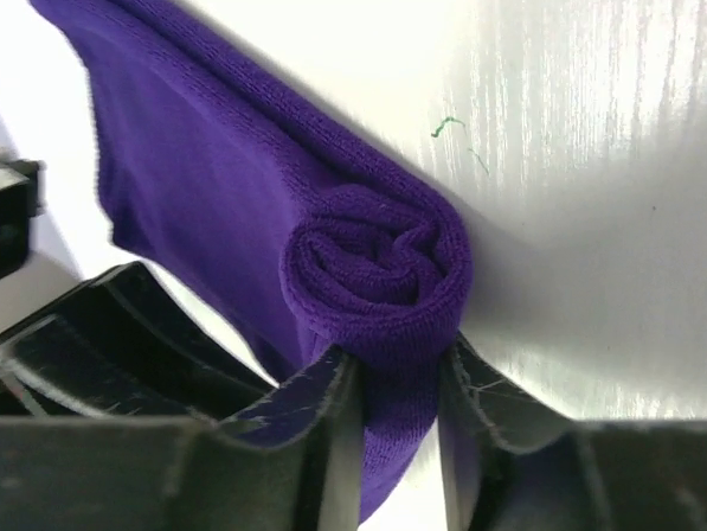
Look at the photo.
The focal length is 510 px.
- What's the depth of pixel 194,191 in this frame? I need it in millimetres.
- Maybe 205 mm.
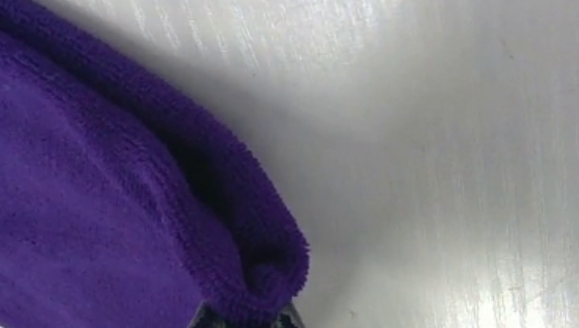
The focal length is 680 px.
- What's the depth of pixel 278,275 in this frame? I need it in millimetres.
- Maybe 137 mm.
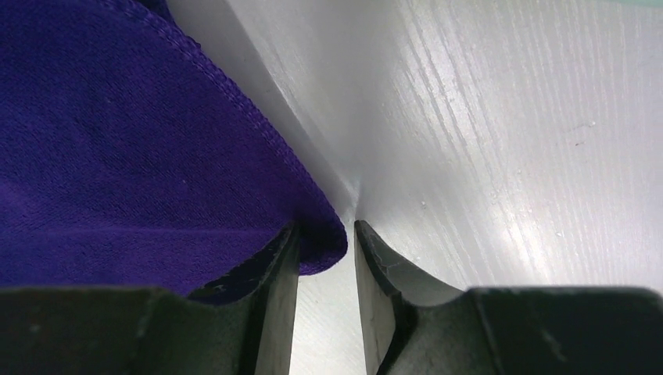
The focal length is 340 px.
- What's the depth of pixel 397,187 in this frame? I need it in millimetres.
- Maybe 141 mm.
